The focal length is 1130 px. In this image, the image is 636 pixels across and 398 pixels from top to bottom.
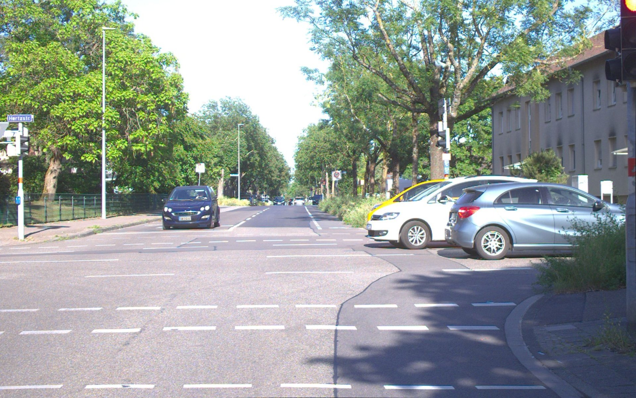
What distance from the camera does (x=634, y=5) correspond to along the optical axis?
36.9 metres

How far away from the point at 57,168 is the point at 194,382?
6083cm

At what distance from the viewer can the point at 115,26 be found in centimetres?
5495

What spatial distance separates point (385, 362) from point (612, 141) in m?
44.8

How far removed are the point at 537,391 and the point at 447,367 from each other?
1.16 m

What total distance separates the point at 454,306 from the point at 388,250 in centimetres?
1077

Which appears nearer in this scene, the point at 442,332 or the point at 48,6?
the point at 442,332

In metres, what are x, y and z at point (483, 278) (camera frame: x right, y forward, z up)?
(2.54, 17.17, -1.26)

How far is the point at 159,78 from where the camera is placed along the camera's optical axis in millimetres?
53501

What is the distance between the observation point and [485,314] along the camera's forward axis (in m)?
12.6

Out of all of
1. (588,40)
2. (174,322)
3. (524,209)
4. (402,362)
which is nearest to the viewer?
(402,362)

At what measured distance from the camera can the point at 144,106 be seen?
178ft

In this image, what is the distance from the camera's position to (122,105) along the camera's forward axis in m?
52.4

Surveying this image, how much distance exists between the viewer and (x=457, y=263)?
2012 cm

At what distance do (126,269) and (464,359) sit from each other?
11221 millimetres

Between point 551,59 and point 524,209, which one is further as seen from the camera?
point 551,59

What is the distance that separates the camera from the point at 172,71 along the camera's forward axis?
5256cm

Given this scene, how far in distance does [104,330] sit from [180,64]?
41.9 meters

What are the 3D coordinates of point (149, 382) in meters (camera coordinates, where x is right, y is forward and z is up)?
(-1.24, 8.47, -1.39)

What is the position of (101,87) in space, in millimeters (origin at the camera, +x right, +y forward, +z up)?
(-9734, 51478, 4833)

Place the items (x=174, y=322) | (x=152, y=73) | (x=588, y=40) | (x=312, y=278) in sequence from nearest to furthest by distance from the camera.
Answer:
(x=174, y=322), (x=312, y=278), (x=588, y=40), (x=152, y=73)

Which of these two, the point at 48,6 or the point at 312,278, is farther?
the point at 48,6

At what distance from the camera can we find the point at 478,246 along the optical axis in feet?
68.3
